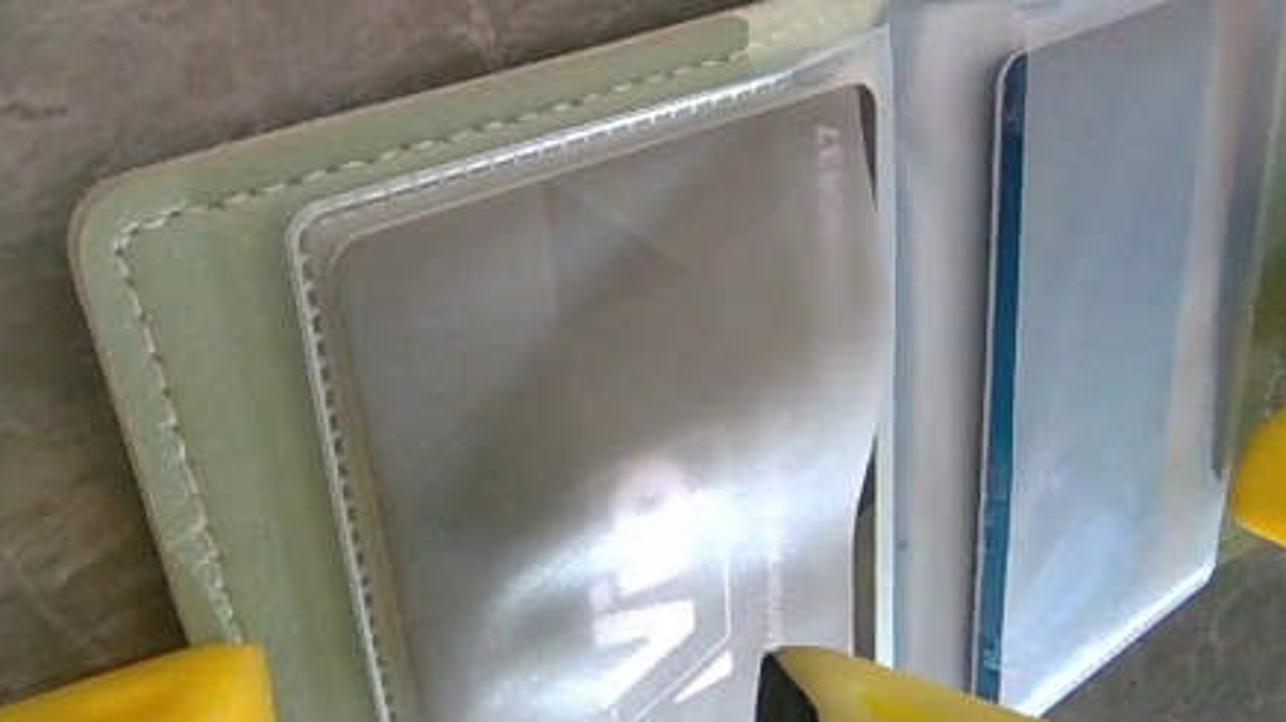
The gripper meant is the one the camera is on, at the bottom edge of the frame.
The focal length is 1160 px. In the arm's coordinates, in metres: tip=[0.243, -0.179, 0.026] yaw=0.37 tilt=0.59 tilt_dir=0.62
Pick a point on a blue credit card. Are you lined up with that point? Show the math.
Blue credit card: at (1102, 341)
Going straight down, the gripper lands at: (465, 662)
Error right in the picture ≈ 0.085 m
Error up in the picture ≈ 0.012 m
Picture right, in the arm's axes = (cos(yaw), sin(yaw)) = (cos(0.37), sin(0.37)) = (0.932, 0.362)
Picture up, in the arm's axes = (-sin(yaw), cos(yaw)) = (-0.362, 0.932)
Move = error right * picture right + error up * picture up = 0.085 * (0.932, 0.362) + 0.012 * (-0.362, 0.932) = (0.075, 0.042) m
New position = tip + move = (0.243, -0.179) + (0.075, 0.042) = (0.318, -0.137) m
Length of the move = sqrt(0.075^2 + 0.042^2) = 0.086 m
Lined up (within 0.02 m)? 0.086 >= 0.02, so no
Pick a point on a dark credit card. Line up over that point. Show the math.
Dark credit card: at (603, 459)
Going straight down, the gripper lands at: (465, 662)
Error right in the picture ≈ 0.014 m
Error up in the picture ≈ 0.016 m
Picture right, in the arm's axes = (cos(yaw), sin(yaw)) = (cos(0.37), sin(0.37)) = (0.932, 0.362)
Picture up, in the arm's axes = (-sin(yaw), cos(yaw)) = (-0.362, 0.932)
Move = error right * picture right + error up * picture up = 0.014 * (0.932, 0.362) + 0.016 * (-0.362, 0.932) = (0.007, 0.020) m
New position = tip + move = (0.243, -0.179) + (0.007, 0.020) = (0.250, -0.159) m
Length of the move = sqrt(0.007^2 + 0.020^2) = 0.021 m
Lined up already (within 0.02 m)? 0.021 >= 0.02, so no
